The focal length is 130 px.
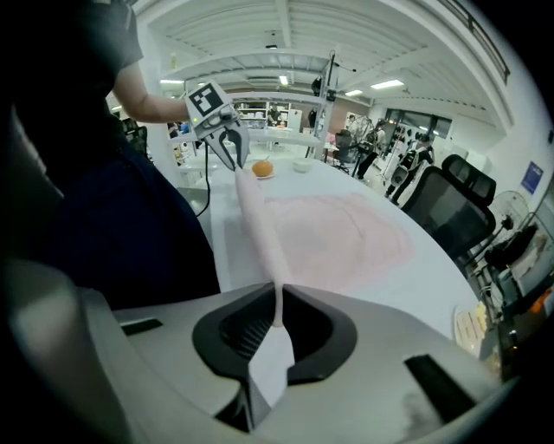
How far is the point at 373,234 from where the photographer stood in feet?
1.060

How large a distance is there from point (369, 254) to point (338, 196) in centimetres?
25.0

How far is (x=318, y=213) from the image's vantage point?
374 mm

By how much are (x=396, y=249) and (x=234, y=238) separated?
44.1 centimetres

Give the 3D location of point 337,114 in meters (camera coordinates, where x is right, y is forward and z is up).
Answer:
(2.252, 3.933, 3.871)

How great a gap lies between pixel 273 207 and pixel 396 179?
125.35 inches

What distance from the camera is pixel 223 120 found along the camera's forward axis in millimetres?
231

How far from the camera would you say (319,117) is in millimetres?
1362

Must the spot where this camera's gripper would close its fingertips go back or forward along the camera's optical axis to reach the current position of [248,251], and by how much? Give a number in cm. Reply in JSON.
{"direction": "forward", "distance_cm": 16.6}

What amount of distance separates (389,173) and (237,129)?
15.440 feet

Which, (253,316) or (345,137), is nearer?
(253,316)

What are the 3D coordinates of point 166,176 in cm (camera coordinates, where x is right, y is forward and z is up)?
(-172.1, 160.0, 62.5)

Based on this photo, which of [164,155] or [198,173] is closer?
[164,155]

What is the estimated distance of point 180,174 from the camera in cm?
174.1

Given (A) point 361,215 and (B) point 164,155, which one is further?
(B) point 164,155

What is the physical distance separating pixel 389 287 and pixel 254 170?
57.3 cm

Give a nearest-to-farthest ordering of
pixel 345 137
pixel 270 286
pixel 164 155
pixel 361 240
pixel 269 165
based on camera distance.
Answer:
pixel 270 286 < pixel 361 240 < pixel 269 165 < pixel 164 155 < pixel 345 137

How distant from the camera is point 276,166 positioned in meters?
0.640

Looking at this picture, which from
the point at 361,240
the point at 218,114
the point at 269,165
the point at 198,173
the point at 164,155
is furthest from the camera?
the point at 198,173

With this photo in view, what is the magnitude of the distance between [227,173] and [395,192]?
3370 millimetres

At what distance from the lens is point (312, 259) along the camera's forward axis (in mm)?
261

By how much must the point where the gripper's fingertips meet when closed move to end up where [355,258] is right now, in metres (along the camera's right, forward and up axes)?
(0.185, 0.158, -0.043)

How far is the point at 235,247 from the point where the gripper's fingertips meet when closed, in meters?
0.193

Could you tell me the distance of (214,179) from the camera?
510mm

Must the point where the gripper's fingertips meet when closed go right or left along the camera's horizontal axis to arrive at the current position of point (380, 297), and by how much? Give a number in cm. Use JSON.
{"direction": "right", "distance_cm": 21.5}

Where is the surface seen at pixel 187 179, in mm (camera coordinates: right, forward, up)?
(-1579, 1959, 645)

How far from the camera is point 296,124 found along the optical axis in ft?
15.327
